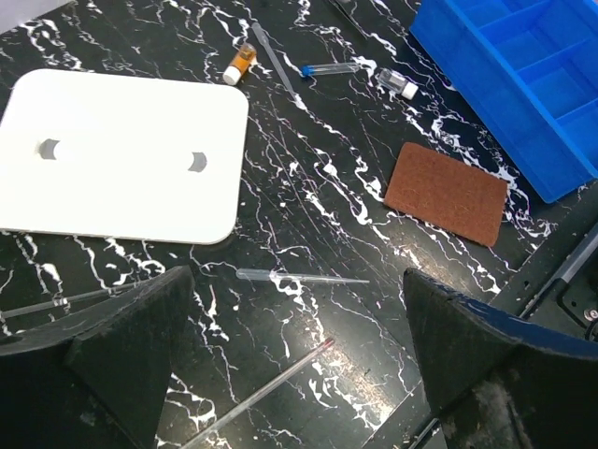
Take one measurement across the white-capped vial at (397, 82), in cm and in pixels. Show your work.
Real size ≈ 5.7 cm
Edges: (380, 73), (415, 93)
Size in pixels = √((415 − 380)² + (93 − 73)²) = 40 px
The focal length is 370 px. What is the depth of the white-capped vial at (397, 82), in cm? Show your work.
Distance from the camera = focal length × real size / size in pixels = 370 × 5.7 / 40 = 52.7 cm
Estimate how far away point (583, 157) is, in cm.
41.4
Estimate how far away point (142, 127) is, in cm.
46.6
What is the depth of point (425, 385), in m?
0.123
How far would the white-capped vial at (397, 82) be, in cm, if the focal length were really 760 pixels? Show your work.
Distance from the camera = focal length × real size / size in pixels = 760 × 5.7 / 40 = 108.3 cm
